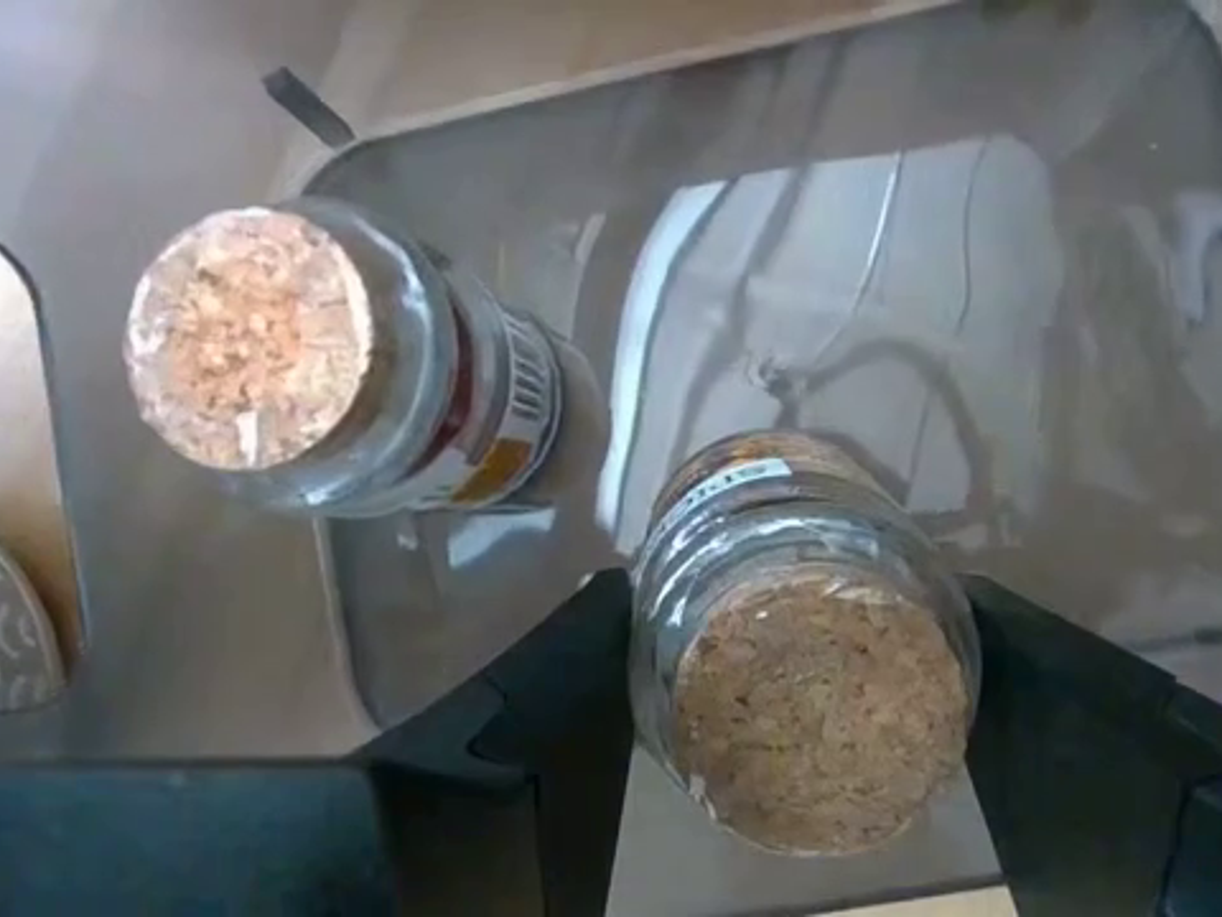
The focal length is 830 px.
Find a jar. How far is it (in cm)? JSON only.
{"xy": [339, 378], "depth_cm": 9.2}
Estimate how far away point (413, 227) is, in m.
0.16
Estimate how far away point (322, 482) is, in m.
0.10
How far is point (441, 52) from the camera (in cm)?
15.7
